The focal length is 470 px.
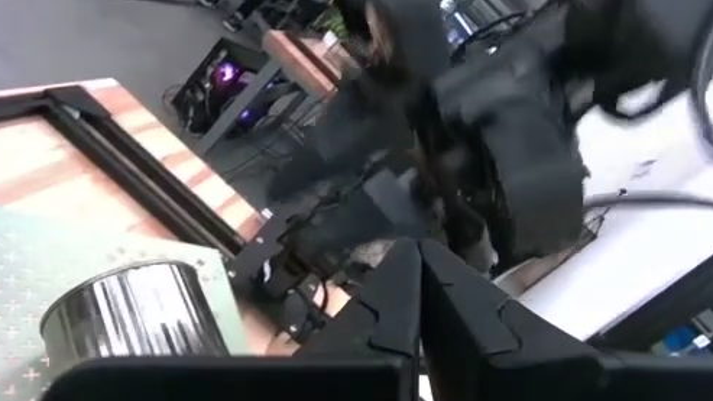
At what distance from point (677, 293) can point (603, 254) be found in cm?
382.7

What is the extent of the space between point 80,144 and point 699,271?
76.8cm

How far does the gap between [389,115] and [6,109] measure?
0.562 m

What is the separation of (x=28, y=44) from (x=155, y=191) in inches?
80.68

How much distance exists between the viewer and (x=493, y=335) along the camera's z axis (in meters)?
0.063

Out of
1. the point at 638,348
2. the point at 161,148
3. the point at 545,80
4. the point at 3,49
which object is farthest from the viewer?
the point at 3,49

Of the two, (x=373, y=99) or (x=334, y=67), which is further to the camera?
(x=334, y=67)

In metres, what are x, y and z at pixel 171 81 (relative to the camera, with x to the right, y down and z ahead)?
(-1.117, -0.719, 2.848)

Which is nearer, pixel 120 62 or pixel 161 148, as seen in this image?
pixel 161 148

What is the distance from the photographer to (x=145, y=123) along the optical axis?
0.763 metres

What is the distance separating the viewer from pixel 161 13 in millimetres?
3480

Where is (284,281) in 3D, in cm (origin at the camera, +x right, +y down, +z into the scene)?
(-9.4, 10.6, 62.3)

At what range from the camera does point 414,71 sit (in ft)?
0.818

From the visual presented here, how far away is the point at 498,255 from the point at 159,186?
563 millimetres

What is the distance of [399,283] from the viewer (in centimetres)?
8.1

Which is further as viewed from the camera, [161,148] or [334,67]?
[334,67]

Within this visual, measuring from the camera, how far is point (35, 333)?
0.904 feet

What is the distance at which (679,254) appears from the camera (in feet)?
11.481

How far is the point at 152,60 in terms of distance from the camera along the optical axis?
2.878 meters

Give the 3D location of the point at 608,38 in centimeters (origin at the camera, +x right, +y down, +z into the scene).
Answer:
(11.4, -7.3, 20.4)

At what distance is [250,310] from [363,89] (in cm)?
45.9

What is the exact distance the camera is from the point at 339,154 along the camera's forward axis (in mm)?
243

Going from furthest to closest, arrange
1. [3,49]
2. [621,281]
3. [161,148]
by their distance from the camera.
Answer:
[621,281]
[3,49]
[161,148]
